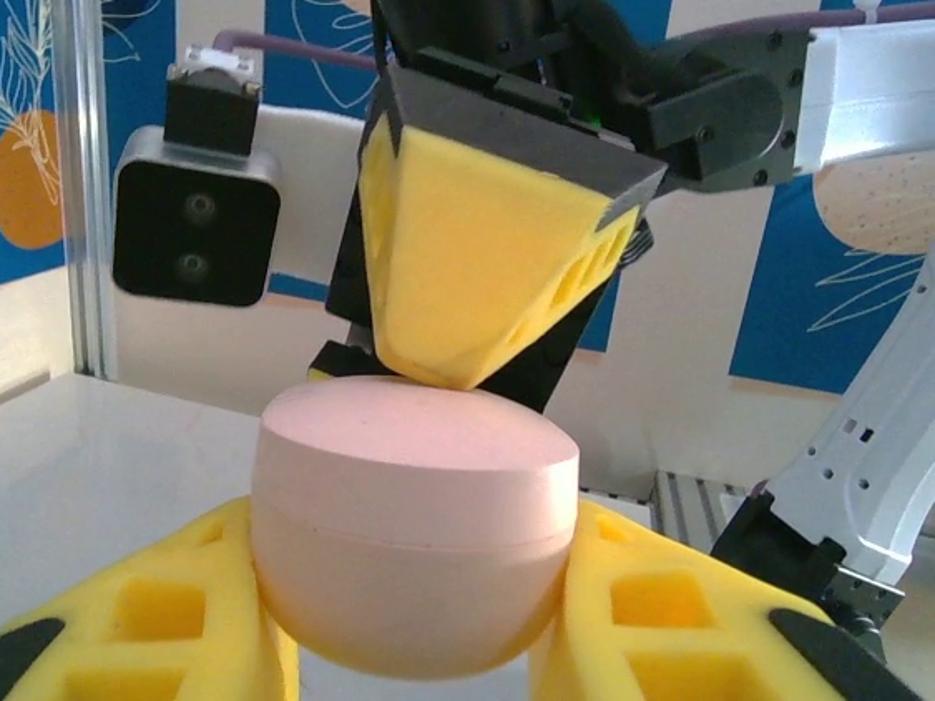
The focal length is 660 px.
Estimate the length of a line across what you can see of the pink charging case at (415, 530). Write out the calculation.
Real span ~ 3.6 cm
Endpoints: (252, 507), (566, 552)
Span in the image = sqrt((566 - 252)**2 + (552 - 507)**2) = 317 px
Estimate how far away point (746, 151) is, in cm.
22.3
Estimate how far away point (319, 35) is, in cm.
70.2
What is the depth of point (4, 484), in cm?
59.1
